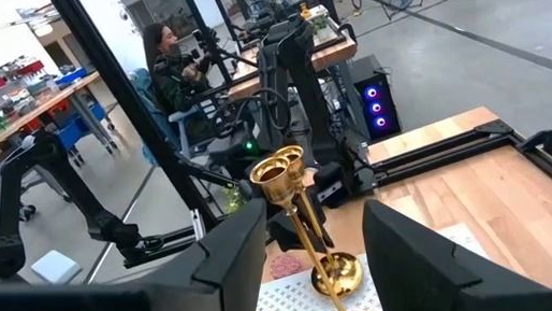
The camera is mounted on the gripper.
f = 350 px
Tell me the distance between the camera and point (172, 131). Use feet.
The camera is 8.0 ft from point (172, 131).
What's the camera depth reading for point (2, 29)? Use feet.
Roughly 14.7 ft from the viewpoint.
Who's farther from the camera here, point (509, 188) or point (180, 144)?
point (180, 144)
Say the depth of point (296, 25). Use feet.
Around 2.1 ft.
How far away from the viewer does point (126, 11) sit? Use feet.
Its depth is about 16.2 ft.
I need the actual distance from point (104, 278) to point (2, 29), not the on-screen one. Use feet.
Straight line: 12.8 ft.
Quick one: depth of point (104, 278)? Use feet.
I'd say 8.1 ft.
